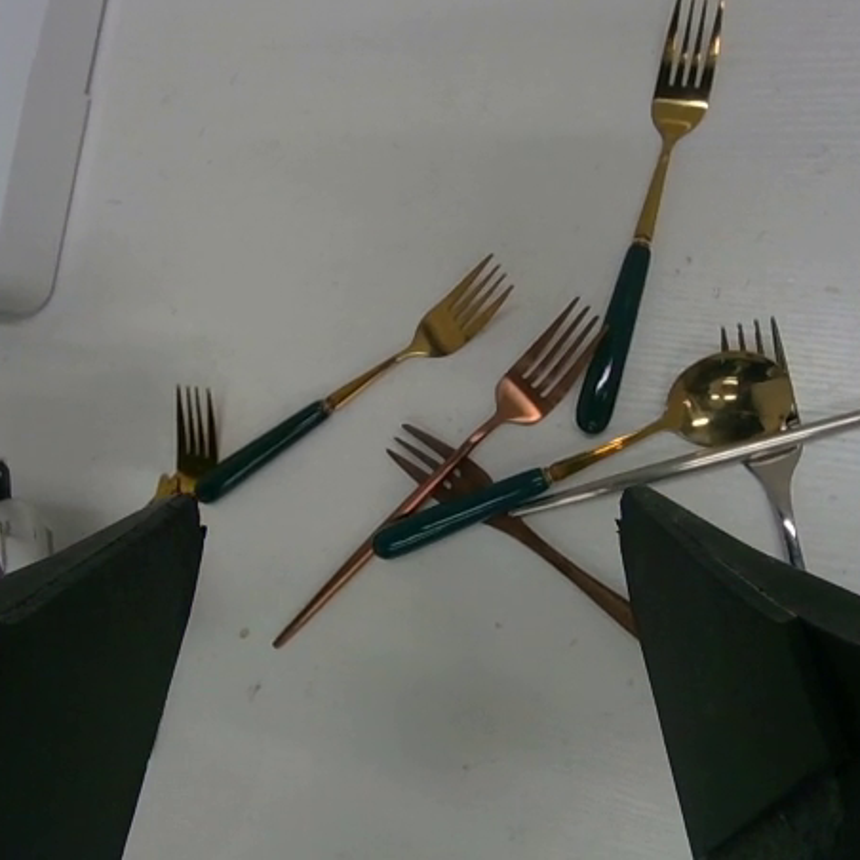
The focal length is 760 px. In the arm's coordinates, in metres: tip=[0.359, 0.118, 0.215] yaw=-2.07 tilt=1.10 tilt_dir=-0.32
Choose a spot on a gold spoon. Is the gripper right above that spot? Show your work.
Gold spoon: at (725, 398)
Going straight down, the gripper lands at: (568, 531)
Offset right in the picture ≈ 0.066 m
Offset up in the picture ≈ 0.048 m
Picture right, in the arm's axes = (cos(yaw), sin(yaw)) = (cos(-2.07), sin(-2.07)) = (-0.479, -0.878)
Picture up, in the arm's axes = (-sin(yaw), cos(yaw)) = (0.878, -0.479)
Move = offset right × picture right + offset up × picture up = 0.066 × (-0.479, -0.878) + 0.048 × (0.878, -0.479) = (0.011, -0.081) m
New position = tip + move = (0.359, 0.118) + (0.011, -0.081) = (0.370, 0.037) m
Distance to move = √(0.011² + (-0.081)²) = 0.082 m
Lined up (within 0.02 m)? 0.082 ≥ 0.02, so no
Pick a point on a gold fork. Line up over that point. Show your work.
Gold fork: at (472, 303)
Going straight down, the gripper lands at: (568, 531)
Offset right in the picture ≈ -0.038 m
Offset up in the picture ≈ 0.105 m
Picture right, in the arm's axes = (cos(yaw), sin(yaw)) = (cos(-2.07), sin(-2.07)) = (-0.479, -0.878)
Picture up, in the arm's axes = (-sin(yaw), cos(yaw)) = (0.878, -0.479)
Move = offset right × picture right + offset up × picture up = -0.038 × (-0.479, -0.878) + 0.105 × (0.878, -0.479) = (0.110, -0.017) m
New position = tip + move = (0.359, 0.118) + (0.110, -0.017) = (0.469, 0.101) m
Distance to move = √(0.110² + (-0.017)²) = 0.111 m
Lined up before the move (within 0.02 m)? 0.111 ≥ 0.02, so no
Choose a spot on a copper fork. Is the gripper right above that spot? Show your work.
Copper fork: at (467, 478)
Going straight down, the gripper lands at: (568, 531)
Offset right in the picture ≈ -0.043 m
Offset up in the picture ≈ 0.025 m
Picture right, in the arm's axes = (cos(yaw), sin(yaw)) = (cos(-2.07), sin(-2.07)) = (-0.479, -0.878)
Picture up, in the arm's axes = (-sin(yaw), cos(yaw)) = (0.878, -0.479)
Move = offset right × picture right + offset up × picture up = -0.043 × (-0.479, -0.878) + 0.025 × (0.878, -0.479) = (0.043, 0.026) m
New position = tip + move = (0.359, 0.118) + (0.043, 0.026) = (0.402, 0.144) m
Distance to move = √(0.043² + 0.026²) = 0.050 m
Lined up (within 0.02 m)? 0.050 ≥ 0.02, so no
